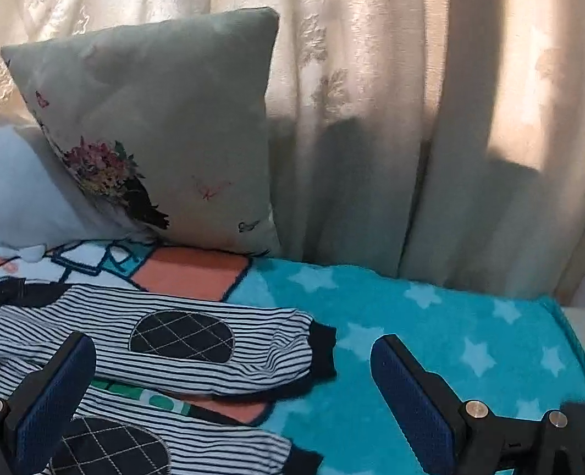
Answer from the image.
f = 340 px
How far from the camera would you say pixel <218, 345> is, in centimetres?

32.7cm, roughly.

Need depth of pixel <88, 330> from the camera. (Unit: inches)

Pixel <88, 330> sits about 12.3in away.

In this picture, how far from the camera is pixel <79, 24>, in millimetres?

The camera is 318mm from pixel <79, 24>.

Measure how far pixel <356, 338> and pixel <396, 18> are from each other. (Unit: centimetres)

roughly 33.7cm

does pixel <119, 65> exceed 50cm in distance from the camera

no

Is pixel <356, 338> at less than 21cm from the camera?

no

